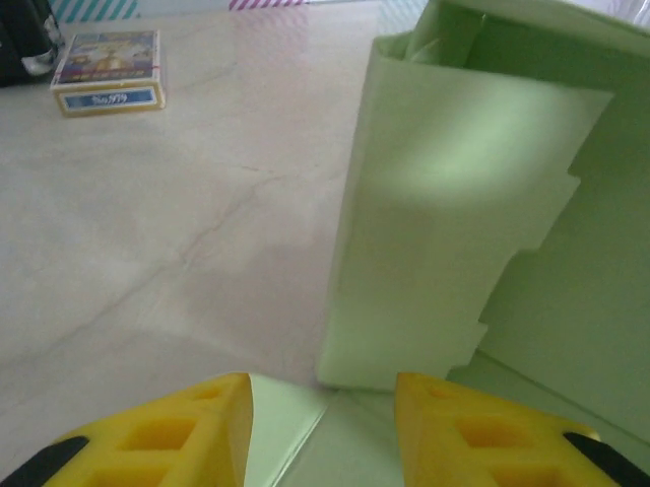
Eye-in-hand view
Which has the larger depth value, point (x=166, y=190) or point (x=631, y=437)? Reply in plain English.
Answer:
Of the pair point (x=166, y=190) and point (x=631, y=437), the one farther out is point (x=166, y=190).
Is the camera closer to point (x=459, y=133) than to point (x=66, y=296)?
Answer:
Yes
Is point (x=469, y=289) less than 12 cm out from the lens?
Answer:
Yes
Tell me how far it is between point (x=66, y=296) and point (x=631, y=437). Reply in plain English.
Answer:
The distance from point (x=66, y=296) to point (x=631, y=437) is 19.9 cm.
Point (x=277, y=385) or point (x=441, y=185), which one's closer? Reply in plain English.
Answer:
In the comparison between point (x=441, y=185) and point (x=277, y=385), the closer to the camera is point (x=441, y=185).
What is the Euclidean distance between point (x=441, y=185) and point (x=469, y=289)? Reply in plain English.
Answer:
The 3D distance between point (x=441, y=185) and point (x=469, y=289) comes to 3.1 cm.
